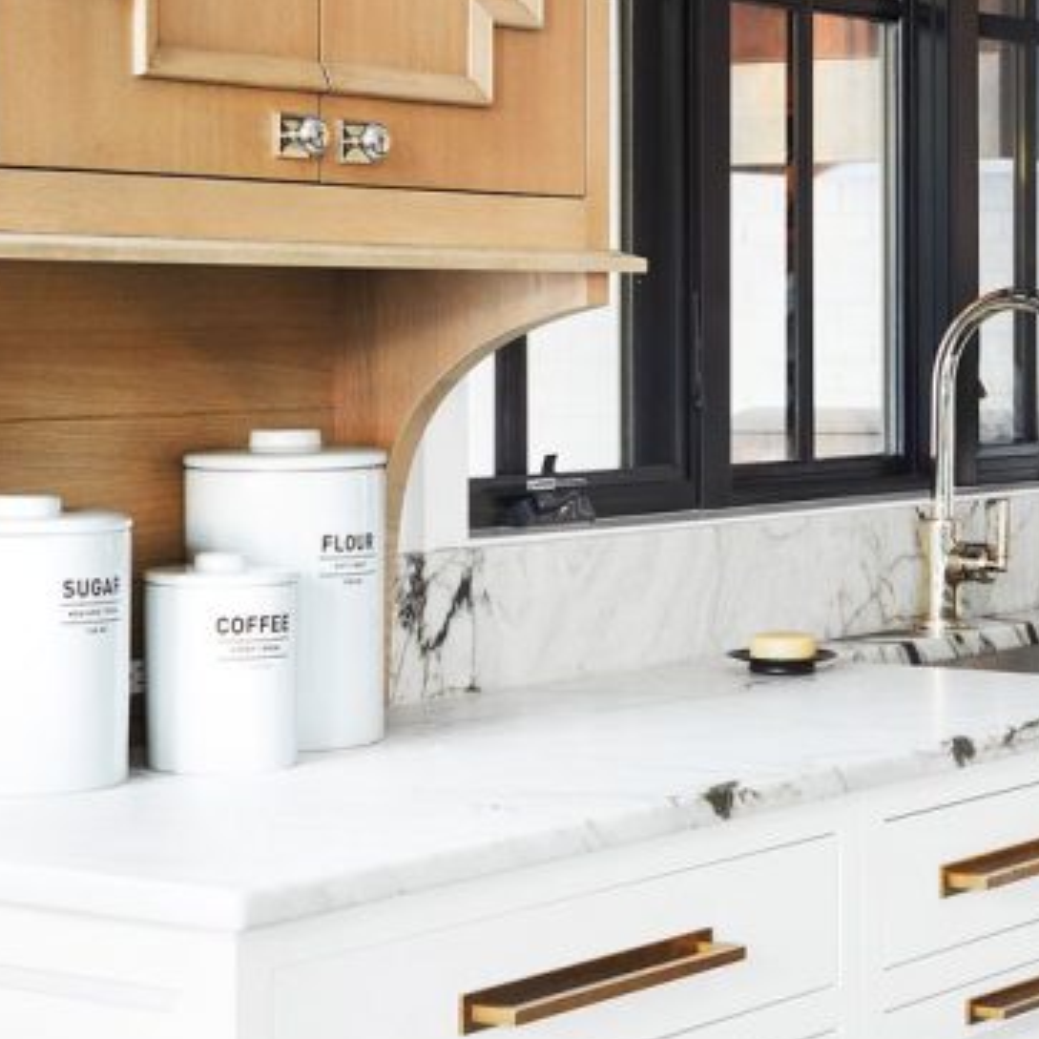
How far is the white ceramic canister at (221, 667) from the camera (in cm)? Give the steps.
Endpoints: (218, 554), (218, 779)
Physical size ~ 17.2 cm
Apparent size = 779 - 554 = 225 px
Focal length ~ 3050 px
Depth = focal length * physical size / apparent size = 3050 * 17.2 / 225 = 233.2 cm
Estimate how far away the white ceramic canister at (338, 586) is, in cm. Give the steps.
Endpoints: (306, 430), (304, 756)
Physical size ~ 26.6 cm
Apparent size = sqrt((306 - 304)**2 + (756 - 430)**2) = 326 px
Depth = focal length * physical size / apparent size = 3050 * 26.6 / 326 = 248.9 cm
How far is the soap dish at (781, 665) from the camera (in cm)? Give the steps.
Endpoints: (731, 660), (834, 656)
Physical size ~ 10.3 cm
Apparent size = sqrt((834 - 731)**2 + (660 - 656)**2) = 103 px
Depth = focal length * physical size / apparent size = 3050 * 10.3 / 103 = 305.0 cm
